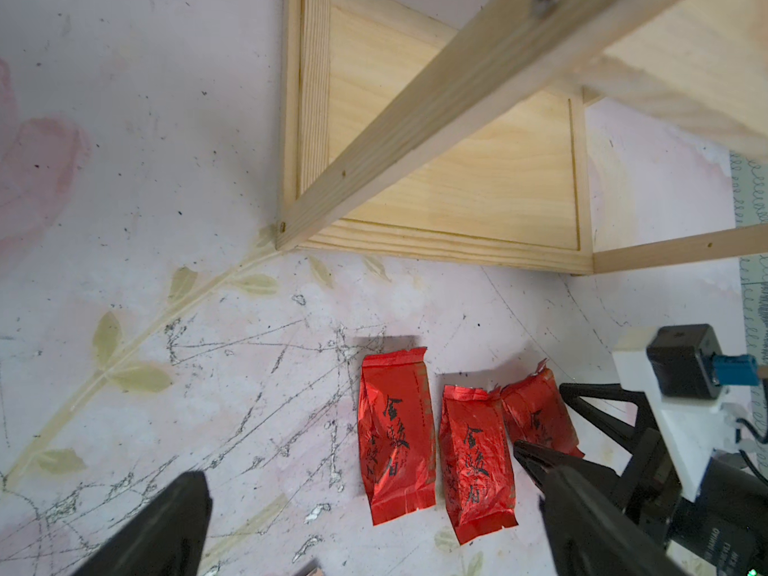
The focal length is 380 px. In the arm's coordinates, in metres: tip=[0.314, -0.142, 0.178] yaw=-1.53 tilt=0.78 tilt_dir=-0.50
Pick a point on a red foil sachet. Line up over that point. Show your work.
Red foil sachet: pixel (536, 411)
Spot straight below the gripper: (257, 408)
Error right in the picture ≈ 0.219 m
Error up in the picture ≈ -0.014 m
Picture right, in the arm's axes = (cos(yaw), sin(yaw)) = (cos(-1.53), sin(-1.53)) = (0.041, -0.999)
Picture up, in the arm's axes = (-sin(yaw), cos(yaw)) = (0.999, 0.041)
Move = error right × picture right + error up × picture up = 0.219 × (0.041, -0.999) + (-0.014) × (0.999, 0.041) = (-0.005, -0.219) m
Goal = tip + move = (0.314, -0.142) + (-0.005, -0.219) = (0.309, -0.361) m
Length of the move = √((-0.005)² + (-0.219)²) = 0.219 m
Lined up before moving (within 0.02 m)? 0.219 ≥ 0.02, so no
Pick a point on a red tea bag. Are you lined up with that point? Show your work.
Red tea bag: pixel (396, 404)
Spot straight below the gripper: (257, 408)
Error right in the picture ≈ 0.088 m
Error up in the picture ≈ -0.001 m
Picture right, in the arm's axes = (cos(yaw), sin(yaw)) = (cos(-1.53), sin(-1.53)) = (0.041, -0.999)
Picture up, in the arm's axes = (-sin(yaw), cos(yaw)) = (0.999, 0.041)
Move = error right × picture right + error up × picture up = 0.088 × (0.041, -0.999) + (-0.001) × (0.999, 0.041) = (0.003, -0.088) m
Goal = tip + move = (0.314, -0.142) + (0.003, -0.088) = (0.317, -0.230) m
Length of the move = √(0.003² + (-0.088)²) = 0.088 m
Lined up (within 0.02 m)? 0.088 ≥ 0.02, so no
